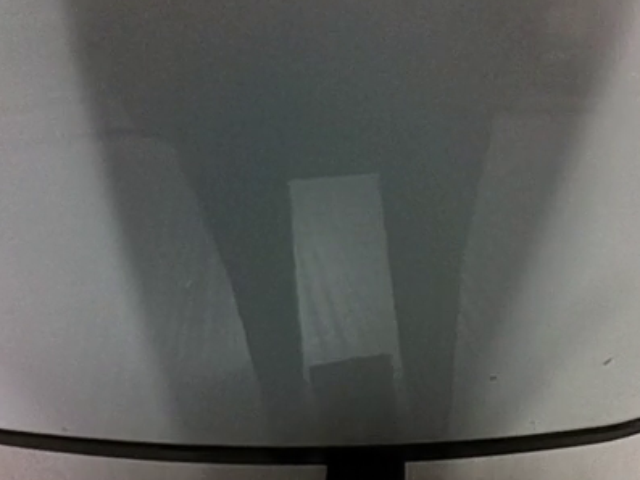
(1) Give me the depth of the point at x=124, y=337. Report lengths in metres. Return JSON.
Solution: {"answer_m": 0.063}
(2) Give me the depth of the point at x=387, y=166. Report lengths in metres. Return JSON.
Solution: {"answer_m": 0.045}
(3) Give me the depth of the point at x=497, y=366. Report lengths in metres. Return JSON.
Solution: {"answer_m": 0.067}
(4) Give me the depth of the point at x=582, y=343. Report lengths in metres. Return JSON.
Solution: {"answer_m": 0.064}
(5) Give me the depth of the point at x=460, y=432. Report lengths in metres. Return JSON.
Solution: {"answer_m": 0.081}
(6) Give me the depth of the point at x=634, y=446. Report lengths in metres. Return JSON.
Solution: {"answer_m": 0.100}
